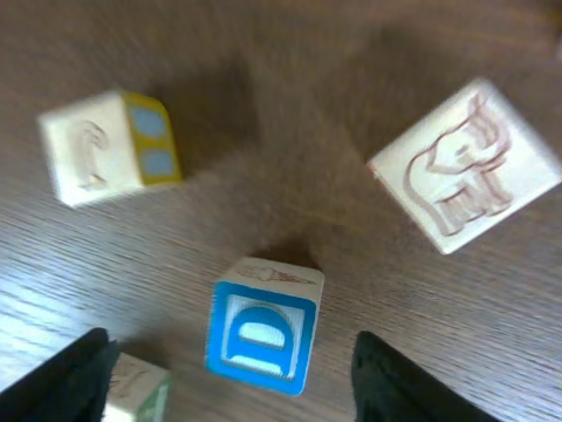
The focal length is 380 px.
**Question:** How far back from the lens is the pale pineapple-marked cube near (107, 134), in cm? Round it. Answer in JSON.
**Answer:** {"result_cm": 12}

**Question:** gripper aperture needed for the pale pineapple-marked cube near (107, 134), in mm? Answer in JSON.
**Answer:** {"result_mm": 42}

